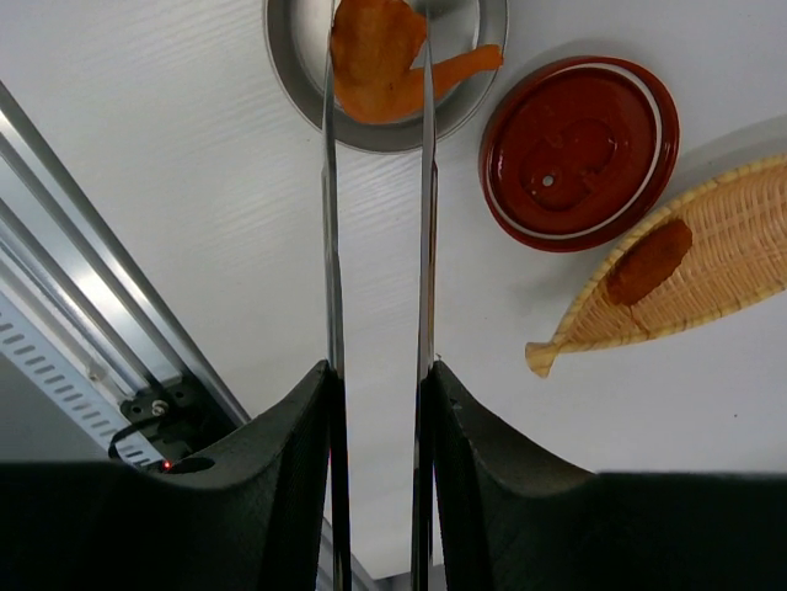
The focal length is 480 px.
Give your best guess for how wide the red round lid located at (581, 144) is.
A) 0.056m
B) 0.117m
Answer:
B) 0.117m
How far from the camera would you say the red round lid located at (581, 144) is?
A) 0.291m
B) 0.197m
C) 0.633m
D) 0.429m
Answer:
A) 0.291m
